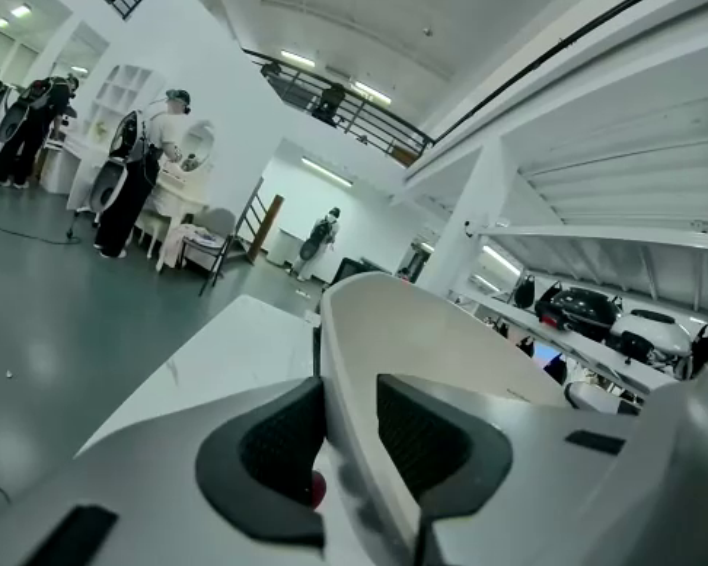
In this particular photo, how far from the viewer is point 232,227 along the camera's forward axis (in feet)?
6.926

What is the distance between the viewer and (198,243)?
167.4 centimetres

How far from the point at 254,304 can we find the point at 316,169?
443.5 cm

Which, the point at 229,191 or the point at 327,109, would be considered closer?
the point at 229,191

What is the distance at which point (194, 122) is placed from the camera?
68.89 inches

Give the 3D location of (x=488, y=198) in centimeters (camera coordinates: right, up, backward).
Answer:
(98.0, 60.3, -139.8)

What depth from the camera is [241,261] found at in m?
3.327

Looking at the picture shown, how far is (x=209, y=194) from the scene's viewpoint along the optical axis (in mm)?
2000

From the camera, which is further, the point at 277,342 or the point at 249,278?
the point at 249,278

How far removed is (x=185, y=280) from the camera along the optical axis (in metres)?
1.891

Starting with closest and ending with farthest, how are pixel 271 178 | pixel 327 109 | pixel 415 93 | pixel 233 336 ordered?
pixel 233 336, pixel 327 109, pixel 271 178, pixel 415 93

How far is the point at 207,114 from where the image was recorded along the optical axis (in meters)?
1.761

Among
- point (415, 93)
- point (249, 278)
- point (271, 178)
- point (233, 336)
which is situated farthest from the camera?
point (415, 93)

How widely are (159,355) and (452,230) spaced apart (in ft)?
6.959

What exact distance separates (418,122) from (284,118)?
19.044ft

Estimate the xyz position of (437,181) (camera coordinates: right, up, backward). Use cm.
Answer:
(113.3, 136.1, -269.4)

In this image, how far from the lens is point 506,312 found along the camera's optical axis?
910 mm

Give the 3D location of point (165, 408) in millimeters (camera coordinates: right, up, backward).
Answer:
(-262, -180, -228)

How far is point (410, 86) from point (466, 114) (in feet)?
10.119

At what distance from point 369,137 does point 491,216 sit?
11.225ft

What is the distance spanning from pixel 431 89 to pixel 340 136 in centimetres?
372.6

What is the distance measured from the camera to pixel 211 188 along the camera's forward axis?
6.549 feet

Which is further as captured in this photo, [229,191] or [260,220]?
[260,220]
